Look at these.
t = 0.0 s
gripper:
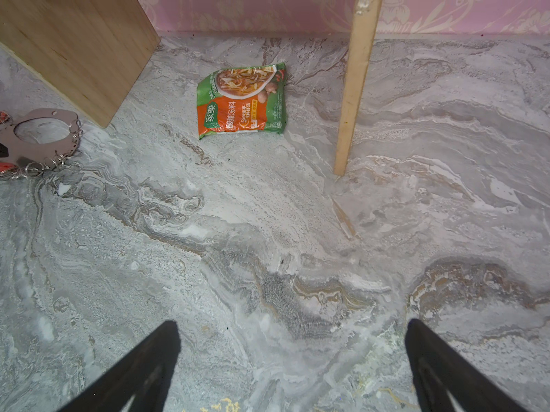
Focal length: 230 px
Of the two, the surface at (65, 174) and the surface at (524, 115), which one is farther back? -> The surface at (65, 174)
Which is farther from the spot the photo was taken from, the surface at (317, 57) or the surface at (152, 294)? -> The surface at (317, 57)
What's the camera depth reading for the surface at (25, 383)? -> 27.4cm
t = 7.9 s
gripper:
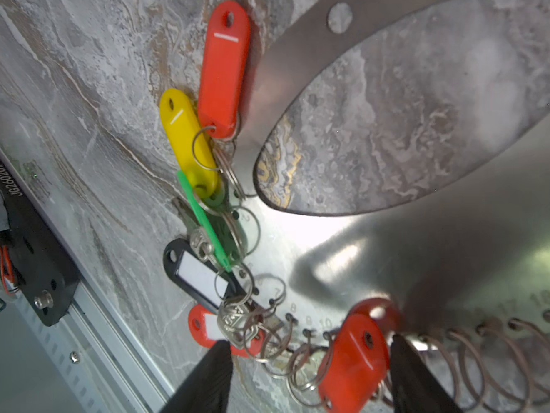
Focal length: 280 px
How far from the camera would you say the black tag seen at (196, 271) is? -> 15.1cm
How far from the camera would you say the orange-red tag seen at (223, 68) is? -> 11.2cm
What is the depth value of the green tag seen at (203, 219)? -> 12.8cm
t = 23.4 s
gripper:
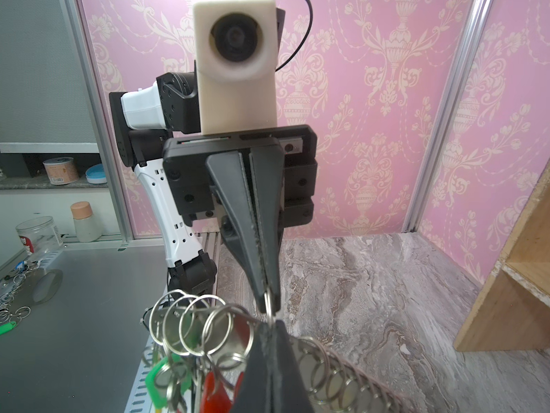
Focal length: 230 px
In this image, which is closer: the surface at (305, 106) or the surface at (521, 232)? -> The surface at (521, 232)
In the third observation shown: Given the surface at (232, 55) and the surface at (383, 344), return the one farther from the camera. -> The surface at (383, 344)
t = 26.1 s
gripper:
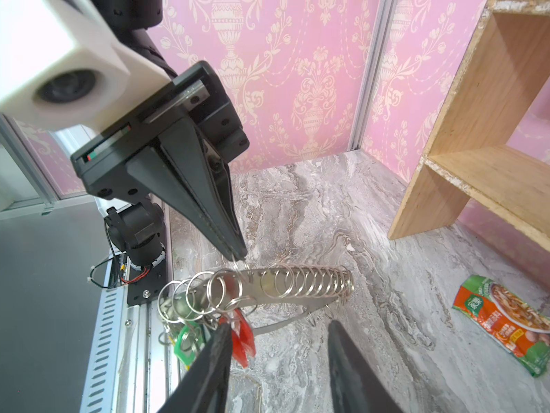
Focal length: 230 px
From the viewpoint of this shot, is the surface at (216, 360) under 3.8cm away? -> No
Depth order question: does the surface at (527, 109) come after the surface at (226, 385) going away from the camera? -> Yes
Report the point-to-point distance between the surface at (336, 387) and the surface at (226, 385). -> 4.1cm
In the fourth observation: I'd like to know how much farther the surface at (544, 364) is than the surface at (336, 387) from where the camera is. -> 28.2cm
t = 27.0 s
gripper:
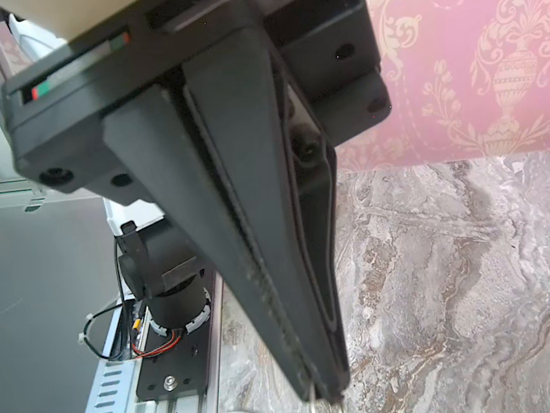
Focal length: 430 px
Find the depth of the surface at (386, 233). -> 61.3cm
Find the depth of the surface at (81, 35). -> 12.2cm
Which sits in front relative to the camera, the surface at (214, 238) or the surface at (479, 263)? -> The surface at (214, 238)
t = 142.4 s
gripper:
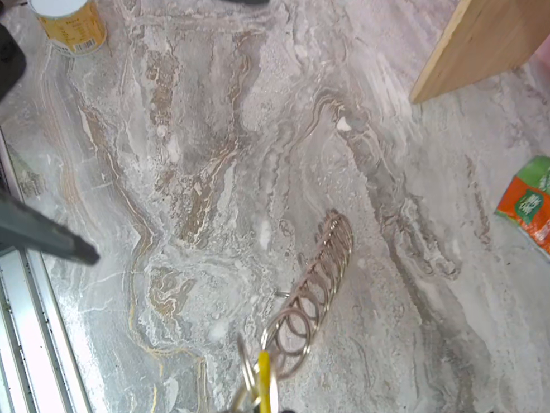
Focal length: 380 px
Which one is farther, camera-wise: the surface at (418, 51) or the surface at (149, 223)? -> The surface at (418, 51)
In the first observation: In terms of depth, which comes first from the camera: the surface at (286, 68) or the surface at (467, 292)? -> The surface at (467, 292)
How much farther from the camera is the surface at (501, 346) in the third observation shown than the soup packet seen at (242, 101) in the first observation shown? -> 14.5cm
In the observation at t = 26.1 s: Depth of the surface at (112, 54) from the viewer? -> 8.4cm
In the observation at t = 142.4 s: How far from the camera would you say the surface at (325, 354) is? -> 38.3cm
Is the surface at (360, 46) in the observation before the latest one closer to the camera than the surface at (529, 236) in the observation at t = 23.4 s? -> Yes
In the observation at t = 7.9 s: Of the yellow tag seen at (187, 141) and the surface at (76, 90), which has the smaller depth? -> The yellow tag seen at (187, 141)
